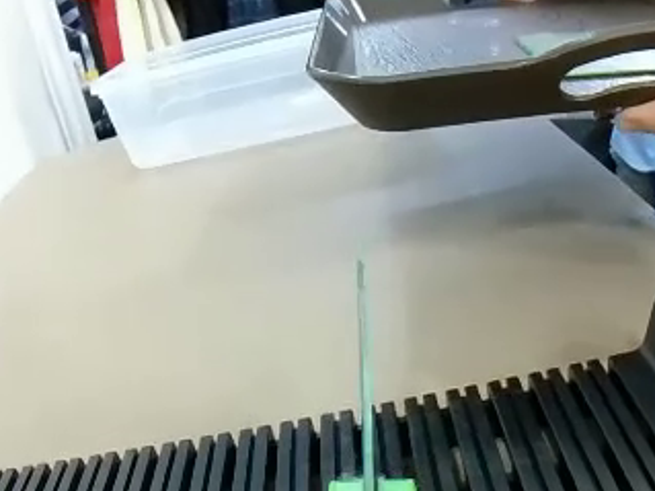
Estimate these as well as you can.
- distant one of the spot at (512,187), the spot at (432,294): The spot at (512,187).
- distant one of the spot at (222,200), the spot at (239,403): The spot at (222,200).
- distant one of the spot at (440,136), the spot at (48,327): The spot at (440,136).
- the spot at (235,210) depth: 581 mm.
- real distance the spot at (239,403) to the spot at (440,136): 386 mm.
- distance between the spot at (235,210) and the spot at (432,294): 242 mm.
